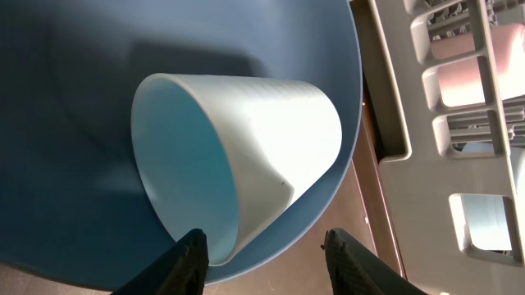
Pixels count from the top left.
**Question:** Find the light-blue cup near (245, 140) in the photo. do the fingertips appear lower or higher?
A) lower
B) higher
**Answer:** A

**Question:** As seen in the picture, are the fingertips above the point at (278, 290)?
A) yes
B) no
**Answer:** A

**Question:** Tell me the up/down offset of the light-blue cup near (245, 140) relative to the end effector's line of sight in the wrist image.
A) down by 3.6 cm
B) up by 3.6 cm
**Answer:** B

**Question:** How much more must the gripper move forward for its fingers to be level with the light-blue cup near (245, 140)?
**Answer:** 0.9 cm

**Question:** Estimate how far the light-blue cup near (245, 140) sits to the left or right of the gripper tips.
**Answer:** left by 0.5 cm

